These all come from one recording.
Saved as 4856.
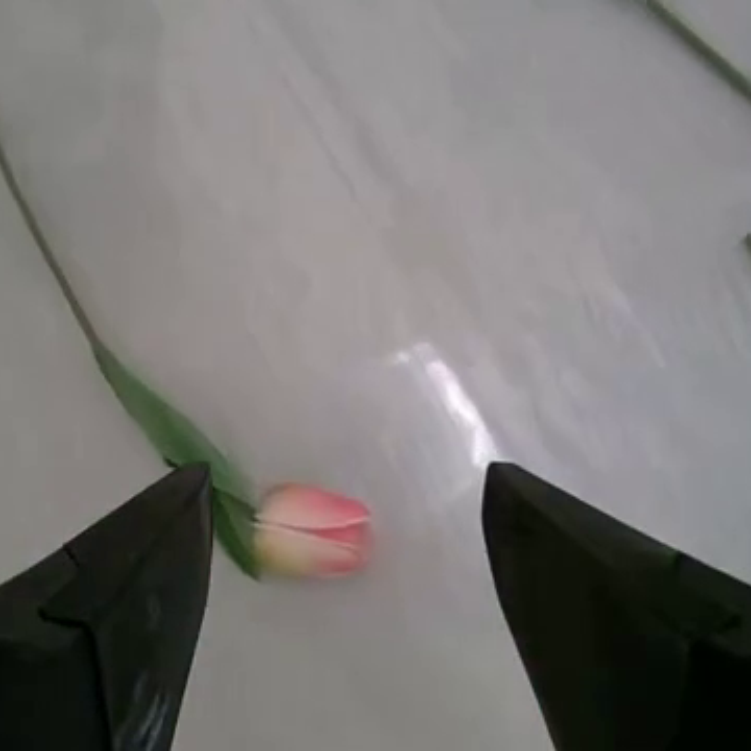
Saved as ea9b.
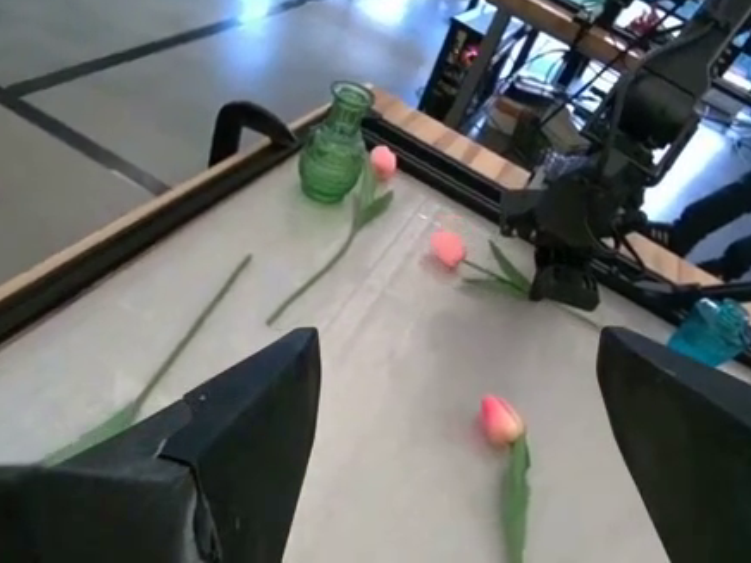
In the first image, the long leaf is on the left.
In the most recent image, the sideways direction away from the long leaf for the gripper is left.
